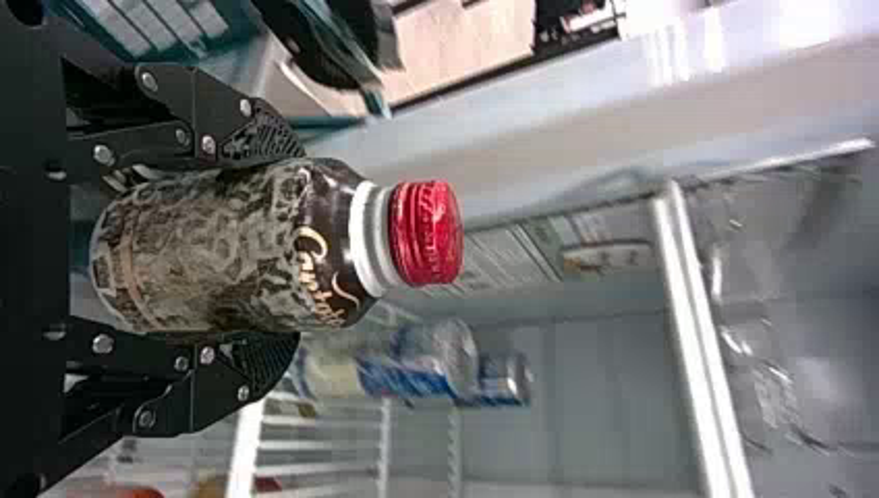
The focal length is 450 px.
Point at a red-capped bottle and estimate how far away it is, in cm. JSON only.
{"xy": [270, 247], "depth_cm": 12.7}
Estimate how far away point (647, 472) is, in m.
0.488
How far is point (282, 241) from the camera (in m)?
0.126
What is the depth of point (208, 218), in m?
0.137
